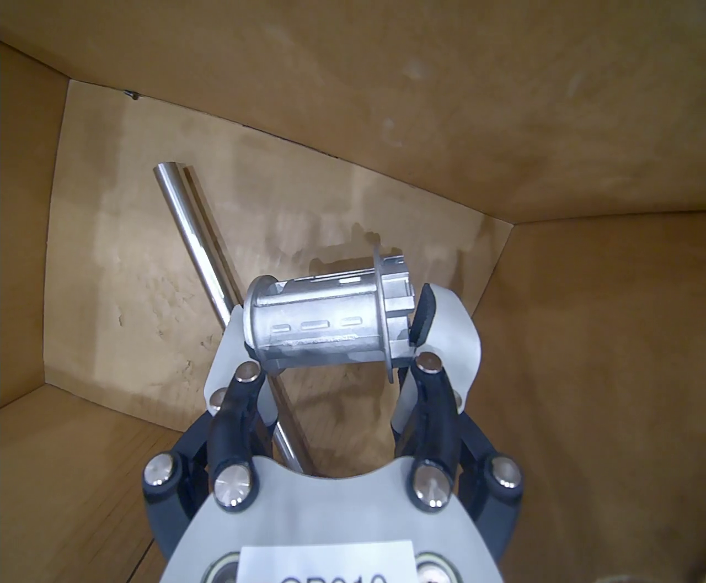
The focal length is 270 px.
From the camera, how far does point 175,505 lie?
68 millimetres

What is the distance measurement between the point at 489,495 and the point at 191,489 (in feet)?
0.273

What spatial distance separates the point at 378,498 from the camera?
6.4cm

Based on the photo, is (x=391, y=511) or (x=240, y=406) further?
(x=240, y=406)

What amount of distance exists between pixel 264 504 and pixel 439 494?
4.2 cm

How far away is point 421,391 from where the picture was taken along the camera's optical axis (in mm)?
86

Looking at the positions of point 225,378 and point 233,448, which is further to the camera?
point 225,378

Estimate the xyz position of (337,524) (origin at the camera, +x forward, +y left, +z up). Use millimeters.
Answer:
(61, 2, -53)

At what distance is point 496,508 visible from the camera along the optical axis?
6.9 centimetres

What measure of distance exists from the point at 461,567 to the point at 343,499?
0.096 ft

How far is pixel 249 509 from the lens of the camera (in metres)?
0.063

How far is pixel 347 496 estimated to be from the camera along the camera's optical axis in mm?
64

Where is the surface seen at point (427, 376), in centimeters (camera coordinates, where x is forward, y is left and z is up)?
(8.8, -2.7, -2.8)

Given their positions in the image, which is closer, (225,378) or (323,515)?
(323,515)

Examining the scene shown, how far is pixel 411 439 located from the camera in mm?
79

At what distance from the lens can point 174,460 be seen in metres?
0.074
